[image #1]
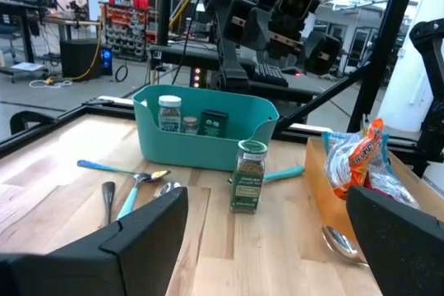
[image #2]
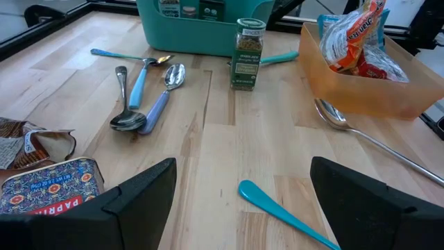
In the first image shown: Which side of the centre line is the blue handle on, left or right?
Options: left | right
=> right
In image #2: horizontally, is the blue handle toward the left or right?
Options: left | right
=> left
